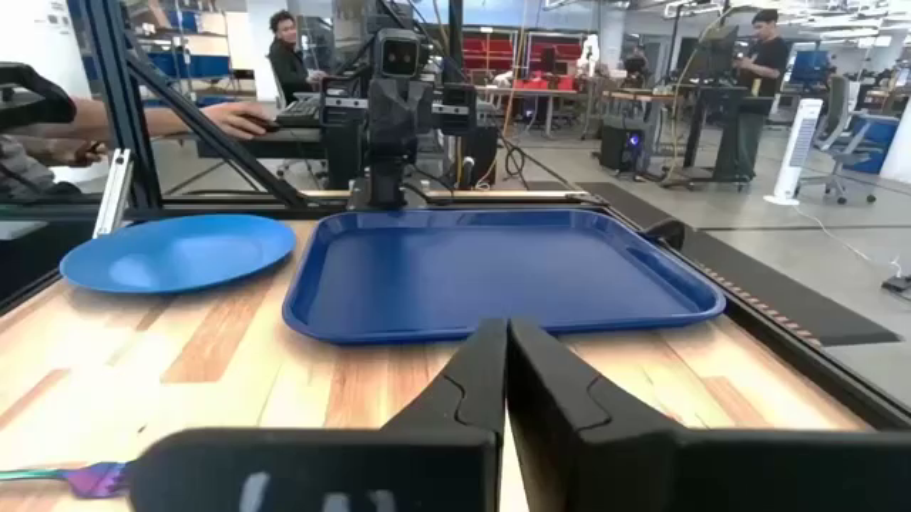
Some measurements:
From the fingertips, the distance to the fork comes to 30 centimetres.
